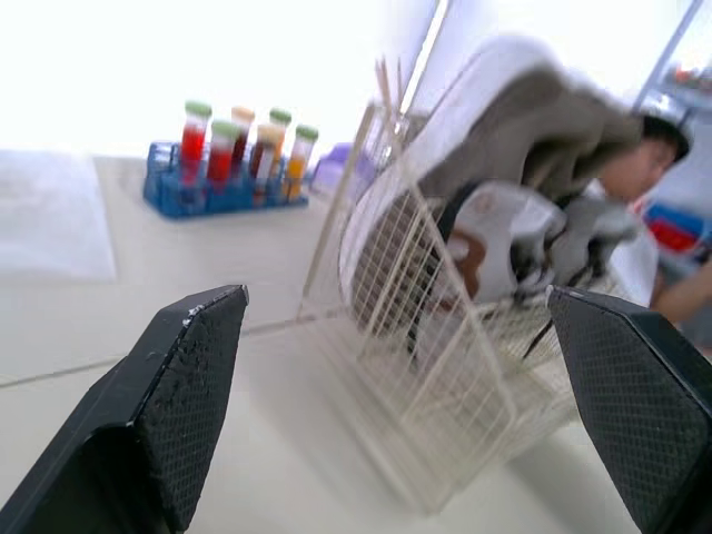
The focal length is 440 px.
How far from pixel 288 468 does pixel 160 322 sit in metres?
0.264

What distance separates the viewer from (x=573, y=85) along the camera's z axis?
1.067ft

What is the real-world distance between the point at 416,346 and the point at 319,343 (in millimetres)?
118

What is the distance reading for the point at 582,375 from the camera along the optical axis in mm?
88

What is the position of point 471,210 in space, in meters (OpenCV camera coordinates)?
(0.077, -0.038, 0.298)

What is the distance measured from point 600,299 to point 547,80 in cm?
28.5

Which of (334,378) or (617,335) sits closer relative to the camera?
(617,335)

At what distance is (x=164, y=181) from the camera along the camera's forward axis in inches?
20.26

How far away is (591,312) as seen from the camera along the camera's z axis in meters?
0.086

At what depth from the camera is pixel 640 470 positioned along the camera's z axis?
6.9 centimetres

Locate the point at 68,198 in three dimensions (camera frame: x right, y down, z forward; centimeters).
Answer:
(-31.7, -7.5, 47.3)

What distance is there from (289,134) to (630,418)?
610 millimetres

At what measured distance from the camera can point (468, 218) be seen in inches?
11.74

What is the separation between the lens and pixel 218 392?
8.2 cm

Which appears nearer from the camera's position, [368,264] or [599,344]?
[599,344]

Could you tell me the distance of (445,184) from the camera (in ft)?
1.118

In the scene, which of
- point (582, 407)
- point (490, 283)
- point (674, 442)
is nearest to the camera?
point (674, 442)

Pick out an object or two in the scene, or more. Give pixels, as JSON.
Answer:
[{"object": "basket", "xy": [445, 366]}]
